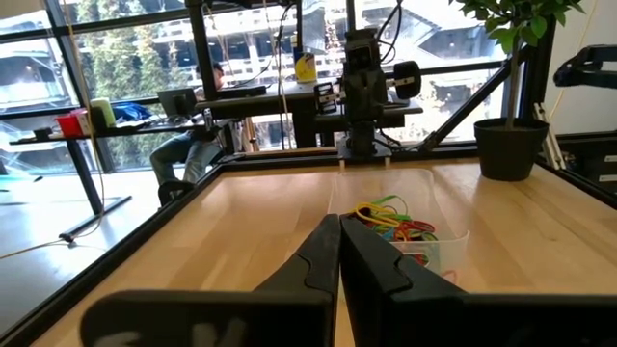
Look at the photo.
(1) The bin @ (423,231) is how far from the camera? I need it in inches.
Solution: About 15.2 inches
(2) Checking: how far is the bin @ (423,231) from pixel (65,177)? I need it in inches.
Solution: About 171.1 inches
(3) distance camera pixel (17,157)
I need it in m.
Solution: About 3.574 metres
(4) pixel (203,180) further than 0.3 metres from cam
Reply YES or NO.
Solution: YES
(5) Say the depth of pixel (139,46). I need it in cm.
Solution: About 288.3 centimetres
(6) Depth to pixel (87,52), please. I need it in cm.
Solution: About 294.7 centimetres
